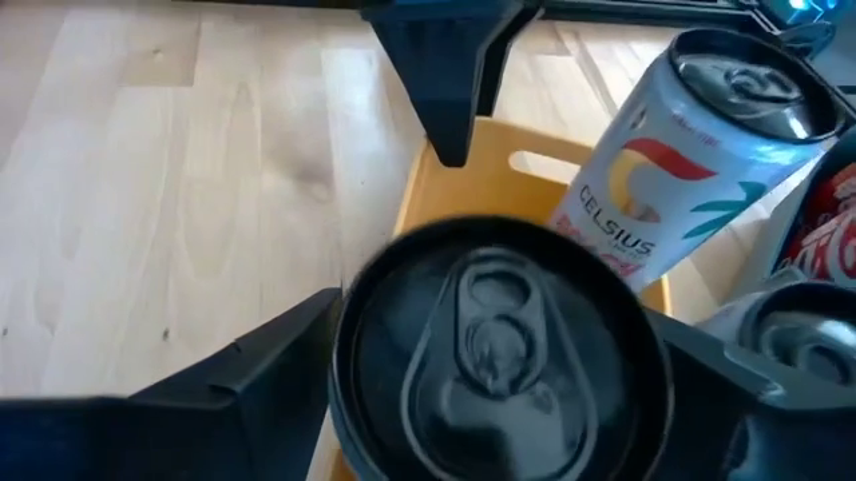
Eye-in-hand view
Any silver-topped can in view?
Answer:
Yes.
